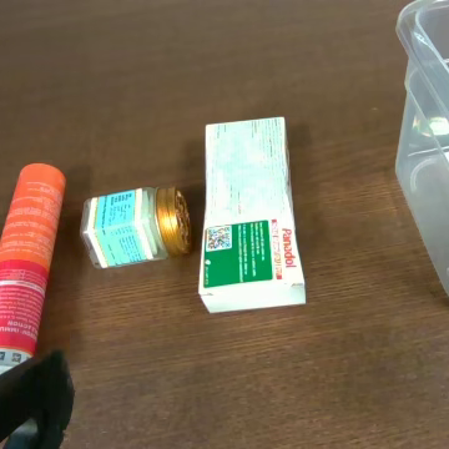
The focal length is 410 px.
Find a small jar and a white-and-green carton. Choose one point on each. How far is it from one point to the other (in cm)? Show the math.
Small jar: pixel (131, 227), depth ≈ 21.2 cm
White-and-green carton: pixel (248, 215), depth ≈ 21.5 cm
Offset in the image plane ≈ 6.2 cm
Depth offset = 21.5 − 21.2 = 0.3 cm
Total distance = √(offset in the image plane² + depth offset²) = √(6.2² + 0.3²) = 6.2 cm
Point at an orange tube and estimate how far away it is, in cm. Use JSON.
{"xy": [13, 281], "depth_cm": 20.9}
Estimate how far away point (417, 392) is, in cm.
18.5
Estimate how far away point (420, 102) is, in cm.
19.7
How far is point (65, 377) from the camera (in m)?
0.10
